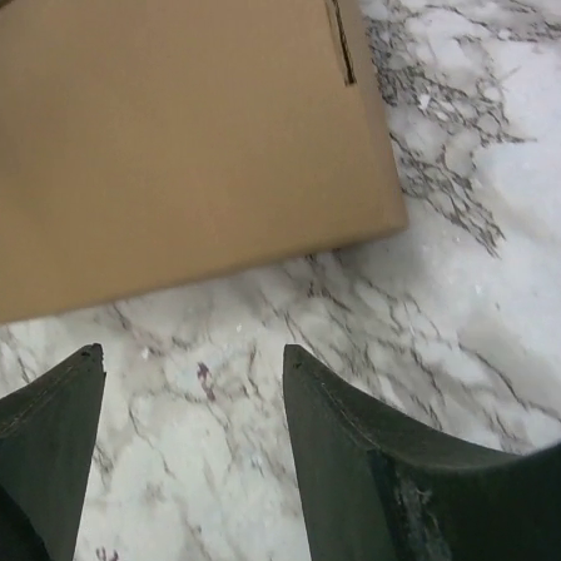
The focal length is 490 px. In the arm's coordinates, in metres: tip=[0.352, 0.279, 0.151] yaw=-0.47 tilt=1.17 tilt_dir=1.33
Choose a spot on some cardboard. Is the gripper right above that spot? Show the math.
Cardboard: pixel (147, 138)
Where the gripper would land: (324, 378)
Error right in the image ≈ -0.056 m
Error up in the image ≈ 0.117 m
Image right, in the arm's axes = (cos(yaw), sin(yaw)) = (cos(-0.47), sin(-0.47)) = (0.892, -0.453)
Image up, in the arm's axes = (-sin(yaw), cos(yaw)) = (0.453, 0.892)
Move = error right · image right + error up · image up = -0.056 · (0.892, -0.453) + 0.117 · (0.453, 0.892) = (0.003, 0.130) m
Goal = tip + move = (0.352, 0.279) + (0.003, 0.130) = (0.355, 0.409) m
Distance to move = √(0.003² + 0.130²) = 0.130 m
Lined up (within 0.02 m)? 0.130 ≥ 0.02, so no
